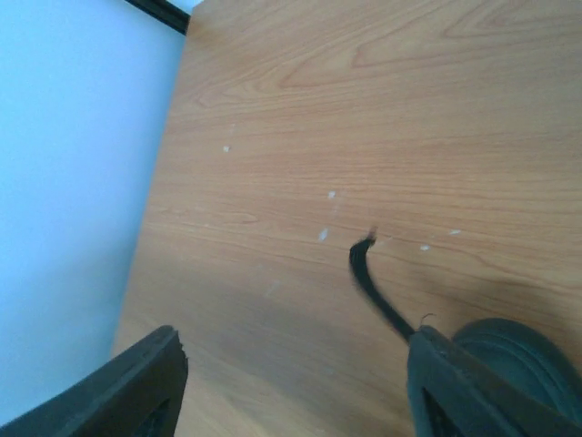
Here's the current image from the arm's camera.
**Question:** For this image, is the camera closer to the surface at (493, 335) or not, when compared with the surface at (432, 121)?
a: No
b: Yes
**Answer:** b

**Question:** Would you say the surface at (100, 220) is behind the surface at (323, 129), depth-wise, from the camera's view?
a: Yes
b: No
**Answer:** a

**Question:** What's the distance from my viewpoint to the surface at (452, 128)?
a: 0.27 m
b: 0.95 m
c: 0.51 m
d: 0.15 m
**Answer:** a

**Question:** What's the distance to the surface at (194, 364) from the camera position?
a: 0.45 m
b: 0.84 m
c: 1.57 m
d: 2.93 m
**Answer:** a

**Question:** Quick check: how far is the surface at (283, 58) from the surface at (100, 220)?
a: 0.44 m
b: 0.21 m
c: 0.30 m
d: 0.14 m
**Answer:** a

**Question:** Along the viewing direction, how far away is the surface at (283, 58)?
a: 0.28 m
b: 1.10 m
c: 0.69 m
d: 0.44 m
**Answer:** d

